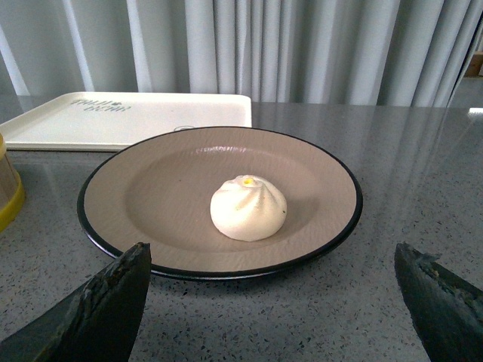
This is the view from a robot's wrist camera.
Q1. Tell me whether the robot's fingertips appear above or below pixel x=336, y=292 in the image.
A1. Above.

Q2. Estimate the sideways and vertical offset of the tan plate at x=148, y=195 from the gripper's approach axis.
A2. 9.0cm left, then 6.9cm down.

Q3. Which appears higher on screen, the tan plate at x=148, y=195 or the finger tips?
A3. The tan plate at x=148, y=195.

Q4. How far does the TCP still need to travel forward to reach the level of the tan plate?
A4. Roughly 14.6cm.

